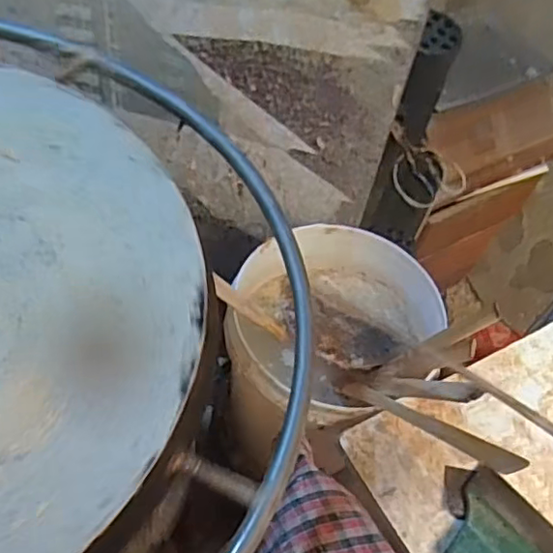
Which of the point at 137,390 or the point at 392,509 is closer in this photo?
the point at 137,390

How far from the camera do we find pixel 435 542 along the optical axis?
605mm

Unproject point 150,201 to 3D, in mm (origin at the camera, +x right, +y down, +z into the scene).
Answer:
(-124, -65, 611)

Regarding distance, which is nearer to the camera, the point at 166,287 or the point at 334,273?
the point at 166,287

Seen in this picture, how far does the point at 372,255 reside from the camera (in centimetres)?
89.3

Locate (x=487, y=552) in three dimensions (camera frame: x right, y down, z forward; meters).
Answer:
(0.227, 0.296, 0.590)

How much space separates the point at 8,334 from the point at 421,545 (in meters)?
0.466

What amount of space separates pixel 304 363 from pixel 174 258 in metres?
0.155

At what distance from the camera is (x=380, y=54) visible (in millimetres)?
841

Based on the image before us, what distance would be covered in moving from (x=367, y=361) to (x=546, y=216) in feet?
4.527

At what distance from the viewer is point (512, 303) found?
1628 millimetres

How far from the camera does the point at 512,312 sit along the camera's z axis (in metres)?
1.627

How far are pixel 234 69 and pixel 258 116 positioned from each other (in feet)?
0.228

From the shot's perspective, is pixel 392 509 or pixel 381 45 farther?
pixel 381 45

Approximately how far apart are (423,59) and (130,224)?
1.964 ft

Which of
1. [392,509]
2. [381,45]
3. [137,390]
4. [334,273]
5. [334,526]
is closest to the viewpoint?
[137,390]

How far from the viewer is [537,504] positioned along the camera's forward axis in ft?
2.147

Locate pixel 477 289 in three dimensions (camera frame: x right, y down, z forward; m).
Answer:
(0.550, 0.054, 1.681)

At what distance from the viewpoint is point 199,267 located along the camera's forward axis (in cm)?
56.4

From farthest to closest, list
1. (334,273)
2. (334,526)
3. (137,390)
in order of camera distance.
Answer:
(334,273) → (334,526) → (137,390)

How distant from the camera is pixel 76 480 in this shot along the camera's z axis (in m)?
0.425

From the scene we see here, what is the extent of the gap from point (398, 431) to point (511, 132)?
86.2 cm

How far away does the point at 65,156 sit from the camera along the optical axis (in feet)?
2.088
